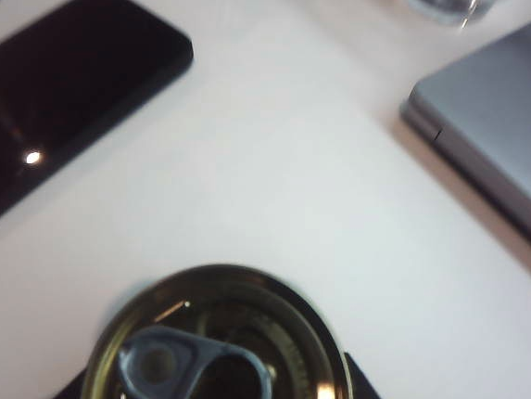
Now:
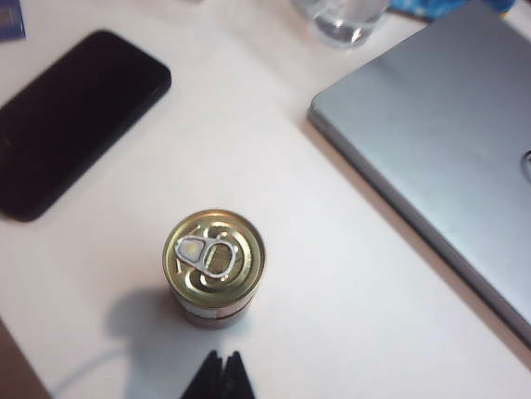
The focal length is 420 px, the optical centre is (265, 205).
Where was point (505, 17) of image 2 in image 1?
out of view
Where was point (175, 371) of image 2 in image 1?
out of view
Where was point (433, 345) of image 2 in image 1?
out of view
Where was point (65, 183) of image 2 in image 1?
[2, 200]
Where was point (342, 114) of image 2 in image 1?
[466, 110]
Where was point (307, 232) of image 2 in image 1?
[404, 311]
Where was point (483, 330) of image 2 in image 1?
out of view
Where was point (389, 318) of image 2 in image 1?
out of view
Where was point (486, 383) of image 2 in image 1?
out of view
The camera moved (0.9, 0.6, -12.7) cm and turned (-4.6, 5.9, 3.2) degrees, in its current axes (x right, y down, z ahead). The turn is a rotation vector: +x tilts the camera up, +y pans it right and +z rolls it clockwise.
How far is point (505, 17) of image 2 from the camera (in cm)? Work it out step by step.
Match in image 1: out of view, so can't triangulate
Depth by eye: about 41.8 cm
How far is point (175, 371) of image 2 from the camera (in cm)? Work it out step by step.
Match in image 1: out of view, so can't triangulate
Depth by eye: about 25.8 cm
